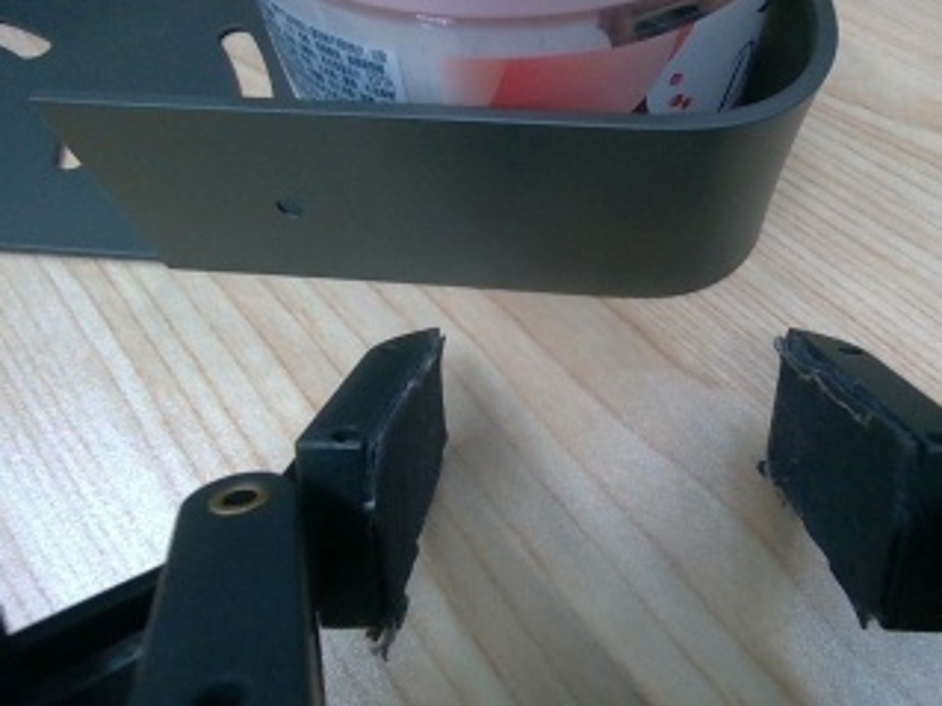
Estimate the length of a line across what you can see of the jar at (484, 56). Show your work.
Actual size ≈ 7.6 cm
Edges: (279, 56), (751, 56)
Apparent size = 751 - 279 = 472 px
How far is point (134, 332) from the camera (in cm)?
12.1
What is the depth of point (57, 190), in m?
0.137
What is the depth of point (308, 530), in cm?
6.5
